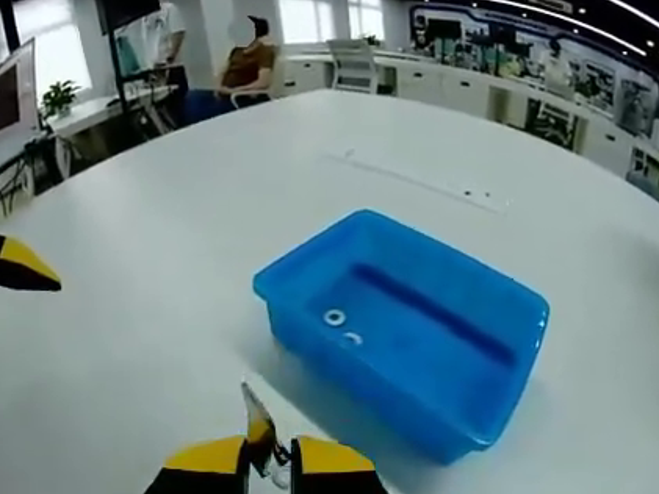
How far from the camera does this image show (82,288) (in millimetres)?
262

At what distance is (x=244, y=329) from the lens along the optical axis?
234 millimetres

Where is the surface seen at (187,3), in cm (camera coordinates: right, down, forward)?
(-166.5, -332.0, 322.8)

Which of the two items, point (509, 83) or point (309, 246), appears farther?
point (509, 83)

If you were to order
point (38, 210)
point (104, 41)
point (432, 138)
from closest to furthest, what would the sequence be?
point (38, 210) → point (432, 138) → point (104, 41)

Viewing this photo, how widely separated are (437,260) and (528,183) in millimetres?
366

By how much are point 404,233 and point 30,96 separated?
0.779m

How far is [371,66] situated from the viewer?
2349 mm

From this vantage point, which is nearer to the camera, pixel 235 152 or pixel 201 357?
pixel 201 357

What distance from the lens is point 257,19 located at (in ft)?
6.011

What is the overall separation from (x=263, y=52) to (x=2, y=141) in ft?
5.918

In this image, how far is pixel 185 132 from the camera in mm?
693

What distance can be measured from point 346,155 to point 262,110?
0.414 metres

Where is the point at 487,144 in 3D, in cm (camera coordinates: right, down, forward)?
(33.7, -21.5, 61.5)

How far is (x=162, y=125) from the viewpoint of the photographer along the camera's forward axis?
1.973m

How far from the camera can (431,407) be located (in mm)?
138

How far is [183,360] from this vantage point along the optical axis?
8.17 inches

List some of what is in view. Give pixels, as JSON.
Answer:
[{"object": "tweezers", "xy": [259, 419]}]
